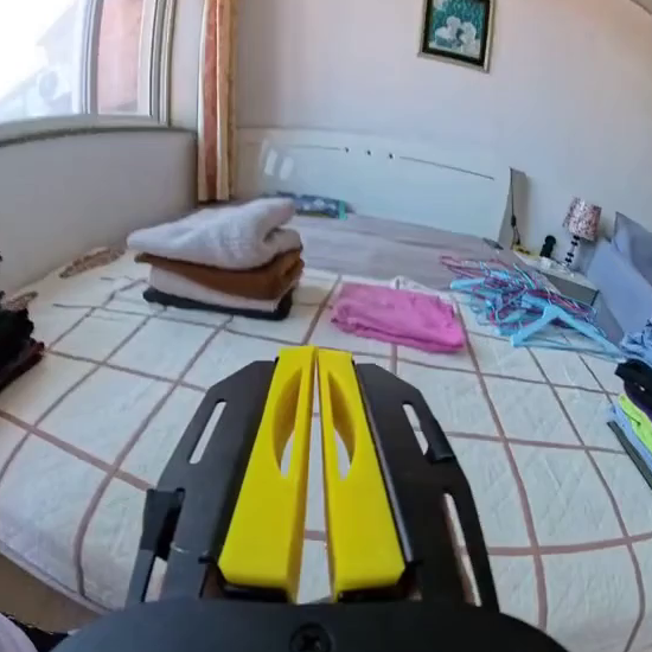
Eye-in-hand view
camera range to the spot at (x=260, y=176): 2.4 metres
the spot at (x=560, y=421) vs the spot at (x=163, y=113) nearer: the spot at (x=560, y=421)
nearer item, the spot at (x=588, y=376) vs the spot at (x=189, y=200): the spot at (x=588, y=376)
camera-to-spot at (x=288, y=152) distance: 2.3 metres
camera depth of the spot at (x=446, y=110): 2.1 metres
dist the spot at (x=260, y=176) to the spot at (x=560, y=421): 2.5 metres
